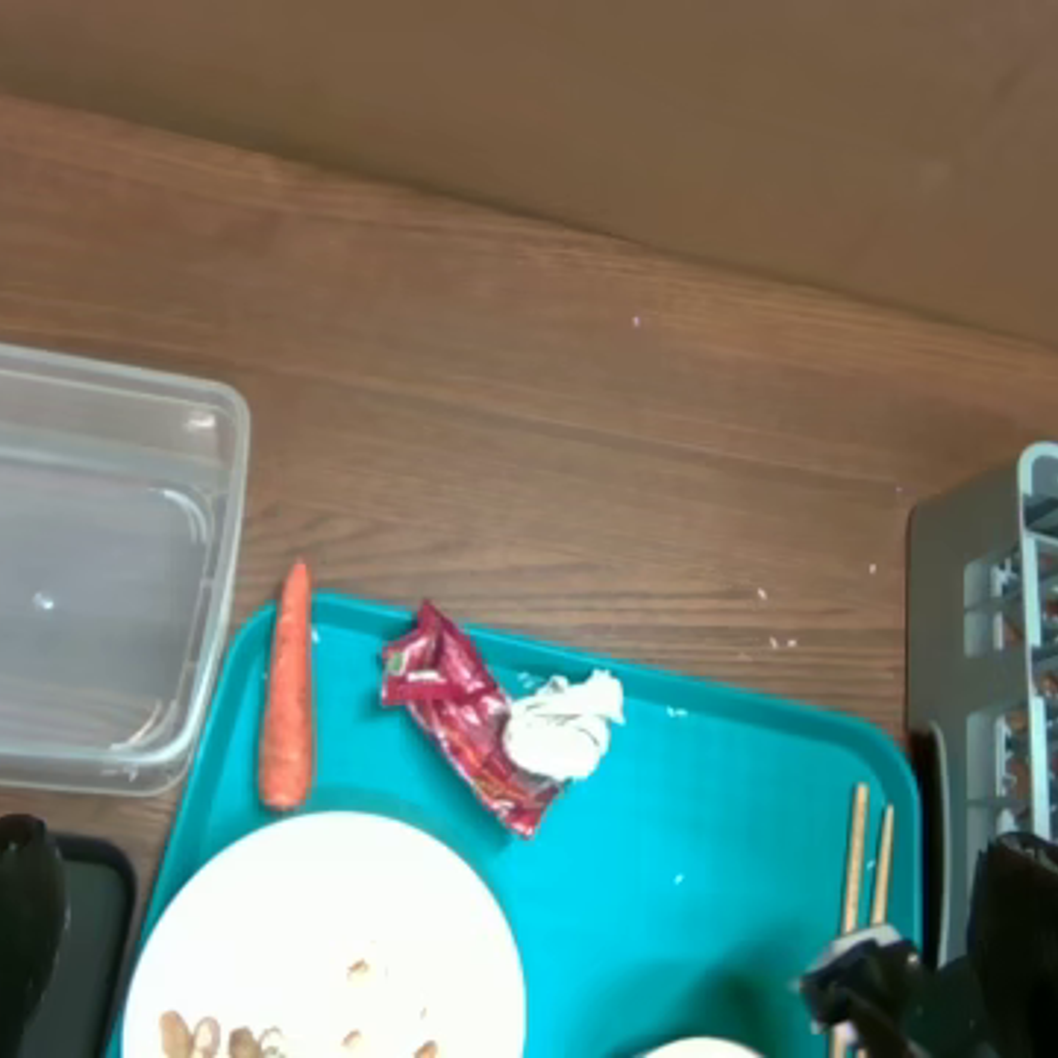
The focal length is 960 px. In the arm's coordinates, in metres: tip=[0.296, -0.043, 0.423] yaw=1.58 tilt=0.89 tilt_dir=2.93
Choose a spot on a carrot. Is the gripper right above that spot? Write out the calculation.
Carrot: at (286, 759)
Where the gripper would land: (292, 920)
Offset right in the image ≈ -0.010 m
Offset up in the image ≈ 0.075 m
Image right, in the arm's axes = (cos(yaw), sin(yaw)) = (cos(1.58), sin(1.58)) = (-0.009, 1.000)
Image up, in the arm's axes = (-sin(yaw), cos(yaw)) = (-1.000, -0.009)
Move = offset right × image right + offset up × image up = -0.010 × (-0.009, 1.000) + 0.075 × (-1.000, -0.009) = (-0.075, -0.011) m
New position = tip + move = (0.296, -0.043) + (-0.075, -0.011) = (0.221, -0.054) m
Distance to move = √((-0.075)² + (-0.011)²) = 0.076 m
Lined up (within 0.02 m)? 0.076 ≥ 0.02, so no
